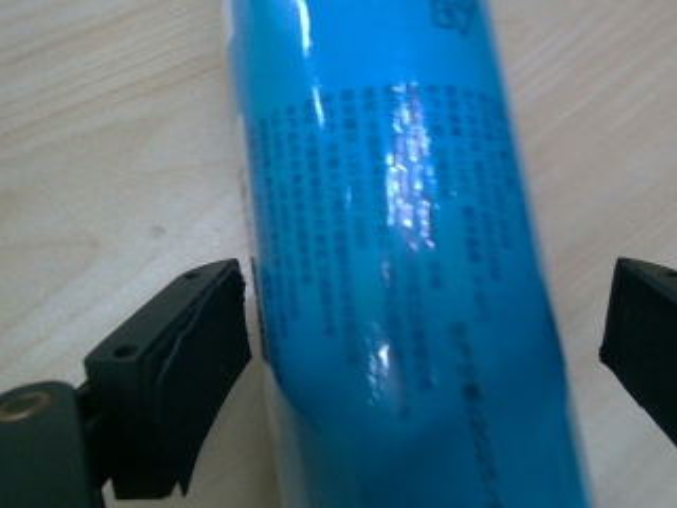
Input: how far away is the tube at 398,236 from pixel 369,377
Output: 2.1 cm
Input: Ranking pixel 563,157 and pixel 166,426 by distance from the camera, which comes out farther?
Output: Pixel 563,157
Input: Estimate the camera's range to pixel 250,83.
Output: 8.3 cm
